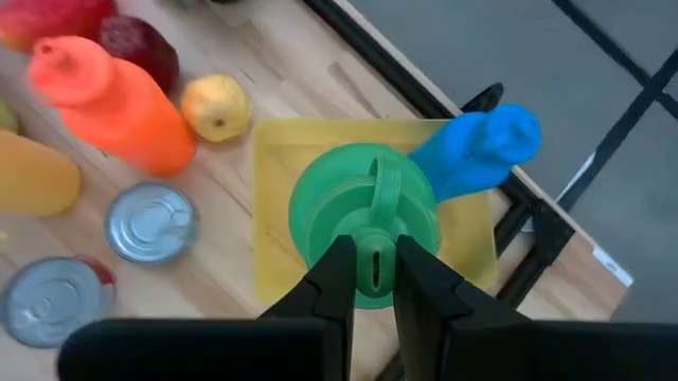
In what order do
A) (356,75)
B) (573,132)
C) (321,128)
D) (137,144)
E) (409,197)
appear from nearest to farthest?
(409,197) → (137,144) → (321,128) → (356,75) → (573,132)

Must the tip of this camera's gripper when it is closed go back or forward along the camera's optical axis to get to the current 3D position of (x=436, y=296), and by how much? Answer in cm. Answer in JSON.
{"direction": "back", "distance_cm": 4.1}

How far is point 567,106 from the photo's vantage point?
59.88 inches

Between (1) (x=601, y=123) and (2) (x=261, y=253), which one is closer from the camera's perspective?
(2) (x=261, y=253)

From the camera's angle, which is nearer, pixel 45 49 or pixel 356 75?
pixel 45 49

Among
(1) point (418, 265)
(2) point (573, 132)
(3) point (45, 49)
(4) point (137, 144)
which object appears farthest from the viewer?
(2) point (573, 132)

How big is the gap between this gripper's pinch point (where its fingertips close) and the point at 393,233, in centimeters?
0.9

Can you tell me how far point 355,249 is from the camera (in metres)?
0.095

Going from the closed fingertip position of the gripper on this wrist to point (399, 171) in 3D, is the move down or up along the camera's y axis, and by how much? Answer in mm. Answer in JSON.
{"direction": "up", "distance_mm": 26}

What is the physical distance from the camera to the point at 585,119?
1.527 m

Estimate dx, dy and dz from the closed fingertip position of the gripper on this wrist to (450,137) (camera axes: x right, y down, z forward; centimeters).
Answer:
(9.0, -6.9, 20.2)

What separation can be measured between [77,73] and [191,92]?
0.132m

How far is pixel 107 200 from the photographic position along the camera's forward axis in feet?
1.250

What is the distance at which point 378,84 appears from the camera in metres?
0.455

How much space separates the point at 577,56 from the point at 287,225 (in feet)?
5.801

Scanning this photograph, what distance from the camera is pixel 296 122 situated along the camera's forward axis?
364mm

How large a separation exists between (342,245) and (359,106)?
14.65 inches

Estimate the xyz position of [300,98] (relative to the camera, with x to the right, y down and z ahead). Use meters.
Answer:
(-0.049, -0.118, 0.435)

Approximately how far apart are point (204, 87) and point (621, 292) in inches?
23.20

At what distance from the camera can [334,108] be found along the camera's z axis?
44.0 cm

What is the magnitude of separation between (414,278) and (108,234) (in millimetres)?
371

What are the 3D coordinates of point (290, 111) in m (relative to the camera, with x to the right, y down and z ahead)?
(-0.060, -0.101, 0.430)

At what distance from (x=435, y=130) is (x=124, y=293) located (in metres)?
0.388

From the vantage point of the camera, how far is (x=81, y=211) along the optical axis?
37.5 centimetres

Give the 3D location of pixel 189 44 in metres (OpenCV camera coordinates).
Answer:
(-0.185, -0.182, 0.421)

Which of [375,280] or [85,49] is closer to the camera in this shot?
[375,280]

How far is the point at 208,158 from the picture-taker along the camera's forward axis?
0.406 m
